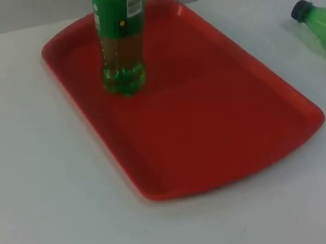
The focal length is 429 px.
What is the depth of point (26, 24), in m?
0.709
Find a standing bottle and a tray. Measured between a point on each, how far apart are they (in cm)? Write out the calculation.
Standing bottle: at (120, 49), depth ≈ 53.2 cm
Tray: at (219, 141), depth ≈ 52.8 cm
Offset across the image ≈ 16.6 cm
Depth offset = 53.2 - 52.8 = 0.4 cm
Distance = sqrt(offset across the image^2 + depth offset^2) = sqrt(16.6^2 + 0.4^2) = 16.6 cm
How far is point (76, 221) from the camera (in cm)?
47.0
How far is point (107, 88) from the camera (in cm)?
59.1
